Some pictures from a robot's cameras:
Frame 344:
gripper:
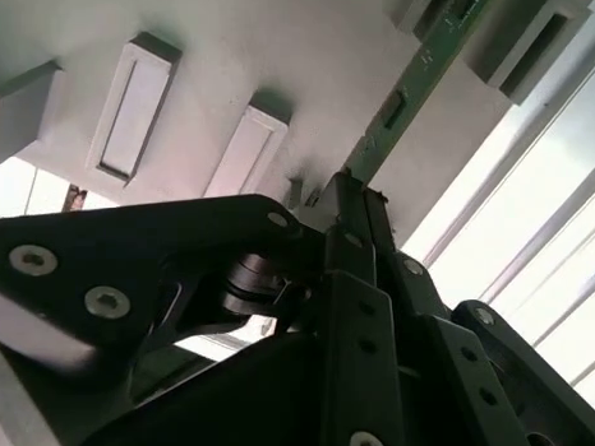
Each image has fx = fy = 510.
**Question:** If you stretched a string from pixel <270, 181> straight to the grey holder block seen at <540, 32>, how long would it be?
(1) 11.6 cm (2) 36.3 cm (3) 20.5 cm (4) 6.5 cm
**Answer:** 1

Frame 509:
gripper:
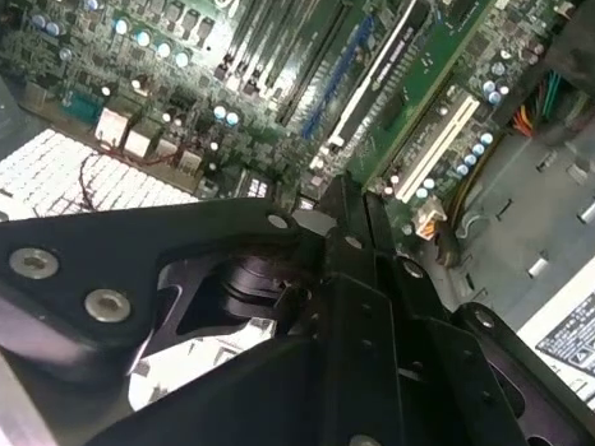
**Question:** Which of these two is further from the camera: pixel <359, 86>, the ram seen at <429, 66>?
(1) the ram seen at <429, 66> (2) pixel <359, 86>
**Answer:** 2

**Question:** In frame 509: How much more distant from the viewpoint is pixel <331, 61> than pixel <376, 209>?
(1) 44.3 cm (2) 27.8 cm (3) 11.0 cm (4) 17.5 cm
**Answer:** 4

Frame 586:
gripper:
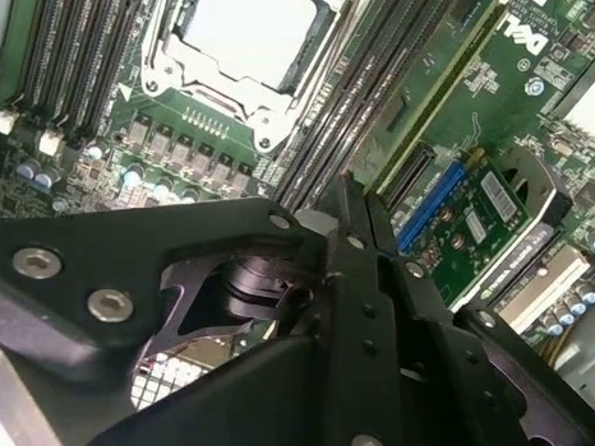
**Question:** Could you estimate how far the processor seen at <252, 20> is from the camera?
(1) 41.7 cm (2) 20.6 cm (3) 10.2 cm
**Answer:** 2

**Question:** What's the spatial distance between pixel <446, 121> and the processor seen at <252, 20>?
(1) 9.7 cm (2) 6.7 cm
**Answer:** 1

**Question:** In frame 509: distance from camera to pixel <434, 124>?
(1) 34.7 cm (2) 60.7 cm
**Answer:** 1

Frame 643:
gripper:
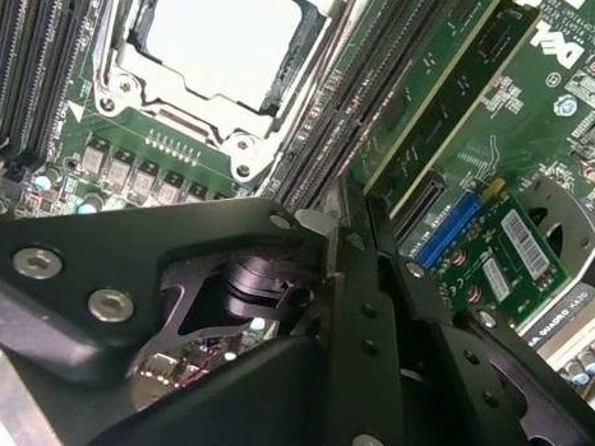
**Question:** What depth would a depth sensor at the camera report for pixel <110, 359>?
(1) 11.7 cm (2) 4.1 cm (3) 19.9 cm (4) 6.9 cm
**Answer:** 4

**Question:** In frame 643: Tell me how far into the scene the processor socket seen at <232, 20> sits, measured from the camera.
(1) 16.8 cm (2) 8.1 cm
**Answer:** 1

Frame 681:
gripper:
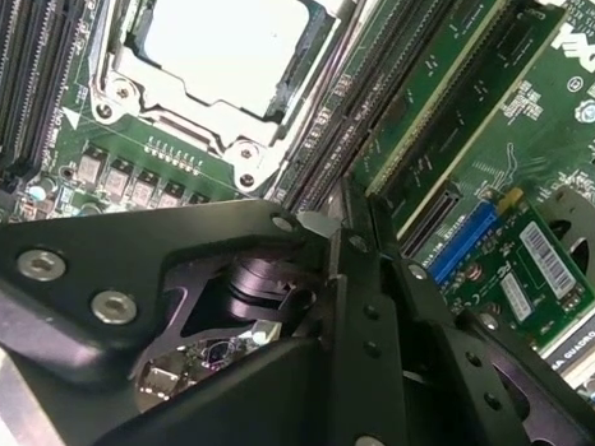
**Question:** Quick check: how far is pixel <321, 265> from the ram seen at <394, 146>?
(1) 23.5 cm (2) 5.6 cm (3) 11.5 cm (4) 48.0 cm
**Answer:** 2

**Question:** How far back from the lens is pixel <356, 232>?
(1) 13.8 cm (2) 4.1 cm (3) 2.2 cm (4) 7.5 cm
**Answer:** 1

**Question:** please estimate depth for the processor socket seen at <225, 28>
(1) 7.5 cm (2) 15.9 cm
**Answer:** 2

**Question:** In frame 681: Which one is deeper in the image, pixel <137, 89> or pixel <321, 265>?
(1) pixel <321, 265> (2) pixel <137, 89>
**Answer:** 2

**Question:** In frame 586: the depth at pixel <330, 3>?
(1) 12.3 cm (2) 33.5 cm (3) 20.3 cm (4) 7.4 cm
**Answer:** 3

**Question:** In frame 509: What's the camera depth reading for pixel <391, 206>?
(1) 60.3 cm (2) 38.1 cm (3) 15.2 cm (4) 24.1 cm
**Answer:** 2

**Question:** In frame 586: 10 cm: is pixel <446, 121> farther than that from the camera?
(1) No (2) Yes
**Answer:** 2

